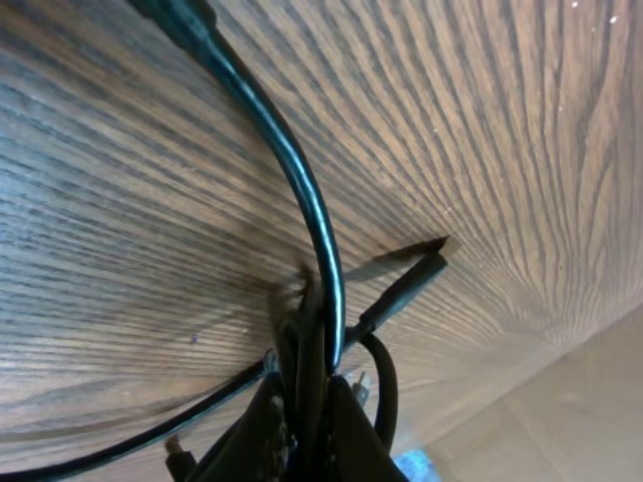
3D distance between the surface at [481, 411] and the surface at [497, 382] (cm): 35.1
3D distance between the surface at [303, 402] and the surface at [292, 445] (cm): 0.8
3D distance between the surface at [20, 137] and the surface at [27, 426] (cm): 9.9
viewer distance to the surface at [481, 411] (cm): 94.4
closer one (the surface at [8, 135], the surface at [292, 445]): surface at [8, 135]
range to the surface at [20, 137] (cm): 6.1
